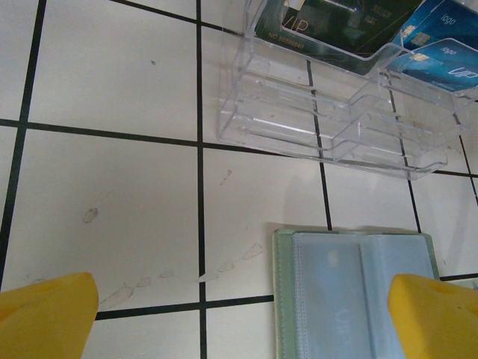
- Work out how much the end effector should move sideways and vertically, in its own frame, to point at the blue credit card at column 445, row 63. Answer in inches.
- 6.1in to the right, 2.1in up
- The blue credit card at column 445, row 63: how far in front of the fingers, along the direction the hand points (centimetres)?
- 16.8cm
